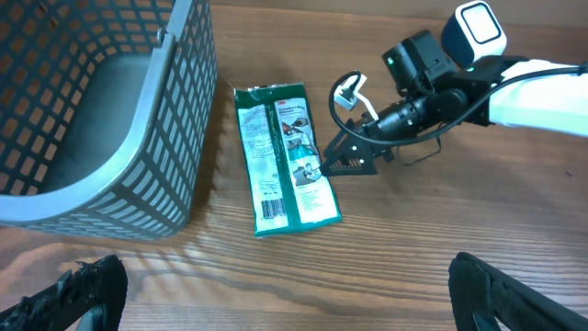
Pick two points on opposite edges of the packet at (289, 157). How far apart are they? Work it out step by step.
Physical size ~ 12.3 cm
Edges: (247, 164), (318, 153)
Size in pixels = sqrt((318 - 247)**2 + (164 - 153)**2) = 72 px
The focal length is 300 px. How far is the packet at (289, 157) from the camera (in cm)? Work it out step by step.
Depth = focal length * physical size / size in pixels = 300 * 12.3 / 72 = 51.2 cm
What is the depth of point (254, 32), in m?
0.669
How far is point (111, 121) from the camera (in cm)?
53.7
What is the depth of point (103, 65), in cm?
58.3
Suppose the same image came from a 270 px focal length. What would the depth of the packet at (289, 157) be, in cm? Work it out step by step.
Depth = focal length * physical size / size in pixels = 270 * 12.3 / 72 = 46.1 cm
